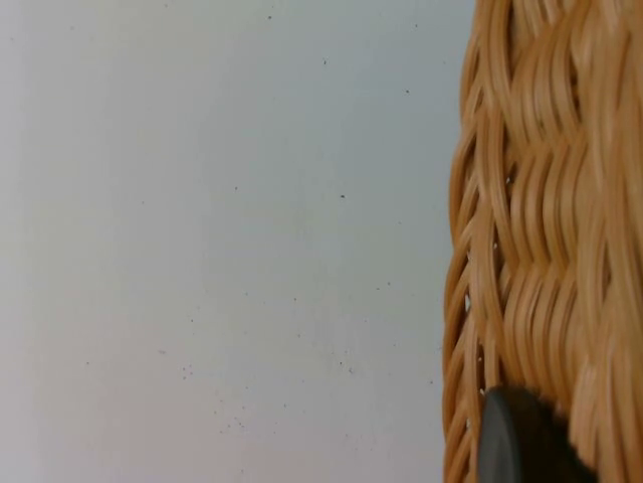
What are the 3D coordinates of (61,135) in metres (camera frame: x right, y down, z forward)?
(-0.110, -0.049, 0.260)

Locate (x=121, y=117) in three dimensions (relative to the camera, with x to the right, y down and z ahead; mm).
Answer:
(-88, -58, 269)

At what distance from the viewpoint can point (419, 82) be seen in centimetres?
31.6

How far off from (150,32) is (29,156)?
0.076 meters

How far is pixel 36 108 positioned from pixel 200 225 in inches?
3.21

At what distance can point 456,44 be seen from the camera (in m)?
0.327

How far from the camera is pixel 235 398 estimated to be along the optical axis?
0.271m

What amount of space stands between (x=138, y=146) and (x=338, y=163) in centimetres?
9.2

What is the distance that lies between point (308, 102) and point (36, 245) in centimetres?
13.6

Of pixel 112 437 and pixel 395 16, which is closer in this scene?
pixel 112 437

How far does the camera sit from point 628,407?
0.249 ft

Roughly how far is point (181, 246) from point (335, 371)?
9.1 cm

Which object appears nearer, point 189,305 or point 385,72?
point 189,305

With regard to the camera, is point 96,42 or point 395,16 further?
point 395,16

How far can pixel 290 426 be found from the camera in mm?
278

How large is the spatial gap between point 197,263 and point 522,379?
193mm

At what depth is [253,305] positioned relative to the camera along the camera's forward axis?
10.96 inches

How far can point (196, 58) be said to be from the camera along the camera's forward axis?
0.283m

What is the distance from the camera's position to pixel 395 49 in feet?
1.030

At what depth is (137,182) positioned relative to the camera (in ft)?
0.878

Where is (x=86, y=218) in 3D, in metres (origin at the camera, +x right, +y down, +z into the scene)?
(-0.099, -0.014, 0.259)
